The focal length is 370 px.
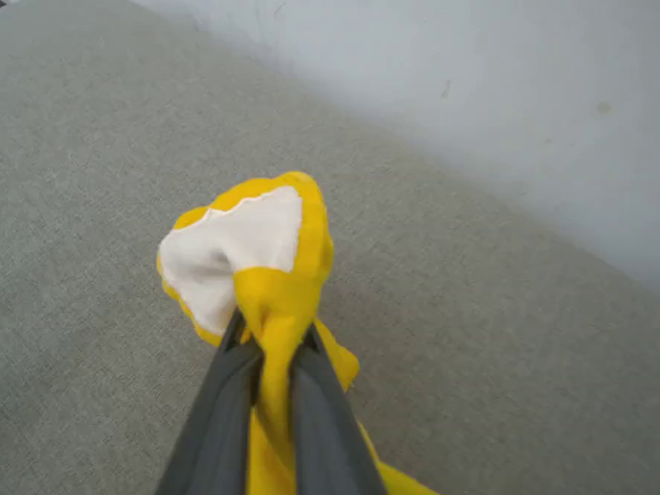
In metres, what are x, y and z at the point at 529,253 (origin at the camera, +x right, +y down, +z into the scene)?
(0.138, 0.004, 0.283)

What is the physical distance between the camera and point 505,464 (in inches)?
7.72

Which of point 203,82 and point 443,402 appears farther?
point 203,82

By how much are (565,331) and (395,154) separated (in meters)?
0.17

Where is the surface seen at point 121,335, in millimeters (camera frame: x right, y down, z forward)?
(-117, 49, 190)

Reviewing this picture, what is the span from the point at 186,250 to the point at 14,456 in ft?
0.53

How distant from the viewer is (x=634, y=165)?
0.33 meters

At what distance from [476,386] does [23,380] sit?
0.25 m

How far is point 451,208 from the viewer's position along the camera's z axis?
293mm

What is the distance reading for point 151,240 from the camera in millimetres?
224

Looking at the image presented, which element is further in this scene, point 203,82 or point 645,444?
point 203,82

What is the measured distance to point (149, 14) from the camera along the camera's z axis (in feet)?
1.29

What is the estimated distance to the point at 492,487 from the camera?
0.620 ft

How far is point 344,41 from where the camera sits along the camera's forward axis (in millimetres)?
412

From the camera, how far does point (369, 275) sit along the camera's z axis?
0.790 feet

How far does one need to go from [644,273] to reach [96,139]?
50.2 cm

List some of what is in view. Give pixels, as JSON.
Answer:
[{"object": "bright yellow tiger-print T-shirt", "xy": [278, 299]}]

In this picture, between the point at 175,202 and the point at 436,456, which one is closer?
the point at 436,456
